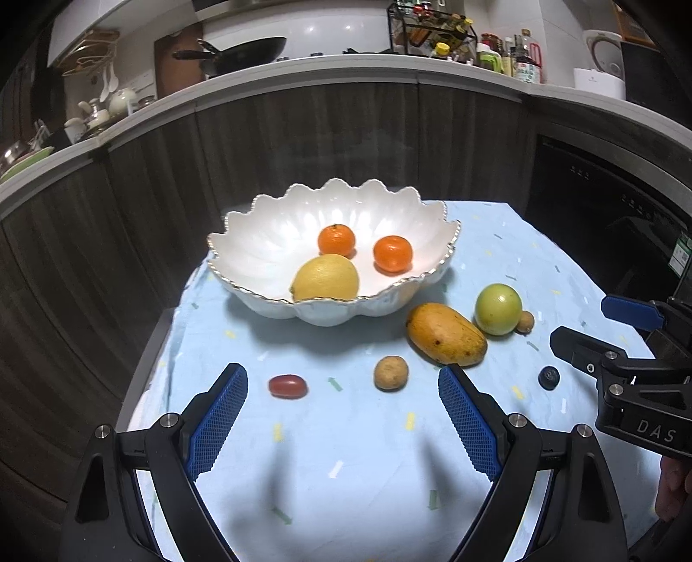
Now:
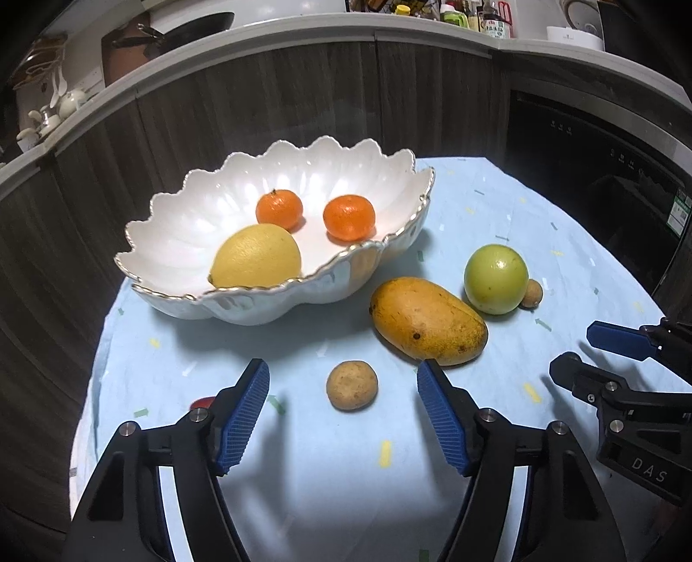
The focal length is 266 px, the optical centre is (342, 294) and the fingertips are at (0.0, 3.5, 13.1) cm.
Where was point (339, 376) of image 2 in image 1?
[384, 364]
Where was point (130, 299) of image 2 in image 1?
[202, 296]
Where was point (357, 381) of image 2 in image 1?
[396, 368]
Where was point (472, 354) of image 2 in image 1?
[474, 359]
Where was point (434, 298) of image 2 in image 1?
[451, 318]
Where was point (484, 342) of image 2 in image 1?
[483, 351]
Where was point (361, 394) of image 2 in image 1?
[398, 377]
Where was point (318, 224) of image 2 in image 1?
[367, 255]
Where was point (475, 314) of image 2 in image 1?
[479, 333]
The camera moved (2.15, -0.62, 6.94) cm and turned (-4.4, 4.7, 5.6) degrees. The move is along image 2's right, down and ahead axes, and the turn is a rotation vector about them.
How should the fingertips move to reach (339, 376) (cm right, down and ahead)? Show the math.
Match in image 1: (384, 364)
Lens distortion: small
Corrected for the turn = (384, 364) rotated by (4.4, -4.7, -5.6) degrees = (367, 339)
Shift in y = 339 - 376 = -37 px
Pixels from centre = 339 - 294 = 45 px
Depth = (focal length × move down - pixels from centre × move ahead) / shift = (266 × (-0.62) - 45 × 6.94) / (-37) = (-164.92 - 312.3) / (-37) = -477.22 / (-37) = 12.9 cm
Right of the camera = (x - centre x) × depth / focal length = (339 - 342) × 12.9 / 266 = -0.1 cm
Down from the camera = (y - centre y) × depth / focal length = (376 - 294) × 12.9 / 266 = 4.0 cm
Offset = (right, down, depth) - fingertips = (-0.1, 4.0, 12.9) - (0.0, 3.5, 13.1) = (-0.1, 0.5, -0.2) cm
Between the fingers? yes
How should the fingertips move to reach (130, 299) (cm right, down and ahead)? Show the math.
Match in image 1: (202, 296)
Lens distortion: too large to triangulate
Depth by eye ≈ 20.4 cm
Right of the camera ≈ -21.4 cm
Down from the camera ≈ 0.5 cm
Offset = (right, down, depth) - fingertips = (-21.4, 0.5, 20.4) - (0.0, 3.5, 13.1) = (-21.4, -3.0, 7.3) cm
Between the fingers? no
